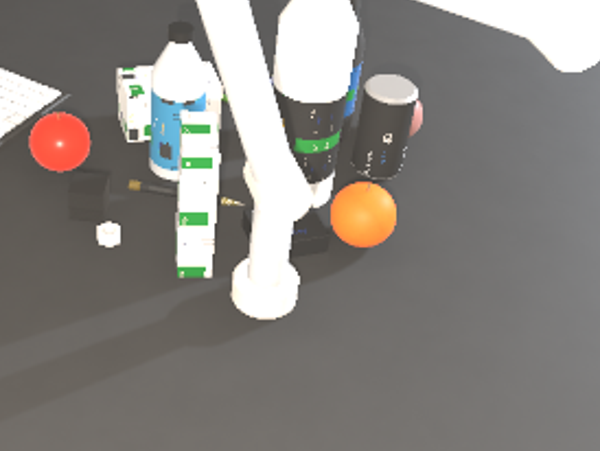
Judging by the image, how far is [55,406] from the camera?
917 millimetres

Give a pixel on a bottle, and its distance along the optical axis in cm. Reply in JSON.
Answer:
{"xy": [174, 97], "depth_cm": 112.9}

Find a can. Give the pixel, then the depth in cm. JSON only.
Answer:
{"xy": [384, 125], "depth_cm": 119.8}

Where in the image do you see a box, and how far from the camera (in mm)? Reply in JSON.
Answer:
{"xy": [198, 193], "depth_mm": 1000}

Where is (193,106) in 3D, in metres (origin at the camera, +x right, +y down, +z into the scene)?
(-0.126, -0.141, 1.144)

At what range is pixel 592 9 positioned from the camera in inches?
27.44

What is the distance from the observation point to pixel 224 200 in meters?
1.172

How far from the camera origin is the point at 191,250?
104.9 centimetres

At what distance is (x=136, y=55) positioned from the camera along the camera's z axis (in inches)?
56.12

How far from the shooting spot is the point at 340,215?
3.645 feet

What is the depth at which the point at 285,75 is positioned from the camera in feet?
3.548

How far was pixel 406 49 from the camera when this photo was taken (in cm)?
152.7
